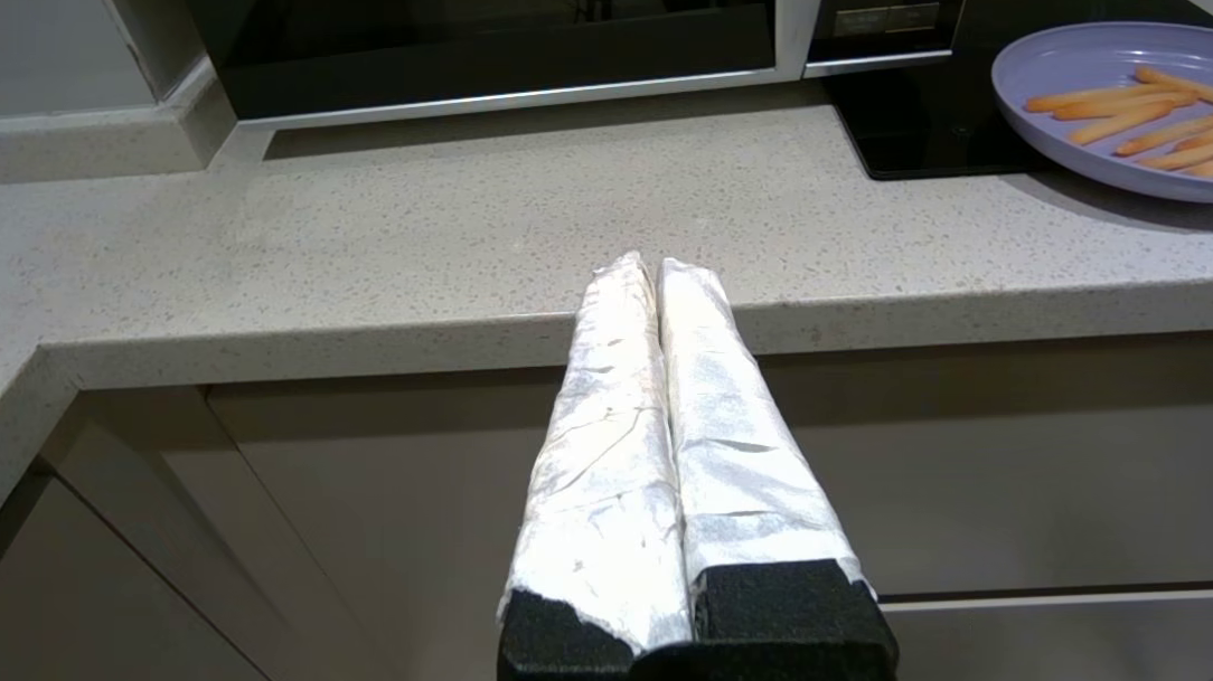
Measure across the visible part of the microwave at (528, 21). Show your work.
True size ≈ 48.1 cm
Endpoints: (194, 21), (958, 21)
Size in the image = 958 - 194 = 764 px
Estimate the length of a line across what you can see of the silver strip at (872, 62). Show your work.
True size ≈ 9.3 cm
Endpoints: (805, 71), (952, 52)
Size in the image = √((952 - 805)² + (71 - 52)²) = 148 px
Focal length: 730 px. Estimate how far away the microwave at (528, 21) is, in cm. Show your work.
Depth = focal length · true size / size in the image = 730 · 48.1 / 764 = 46.0 cm
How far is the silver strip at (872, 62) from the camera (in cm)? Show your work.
Depth = focal length · true size / size in the image = 730 · 9.3 / 148 = 45.9 cm
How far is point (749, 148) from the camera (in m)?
0.457
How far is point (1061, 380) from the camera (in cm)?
40.2
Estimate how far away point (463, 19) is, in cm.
45.7
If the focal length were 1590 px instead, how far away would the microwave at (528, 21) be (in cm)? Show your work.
Depth = focal length · true size / size in the image = 1590 · 48.1 / 764 = 100.1 cm
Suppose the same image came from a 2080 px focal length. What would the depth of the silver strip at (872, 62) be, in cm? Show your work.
Depth = focal length · true size / size in the image = 2080 · 9.3 / 148 = 130.7 cm
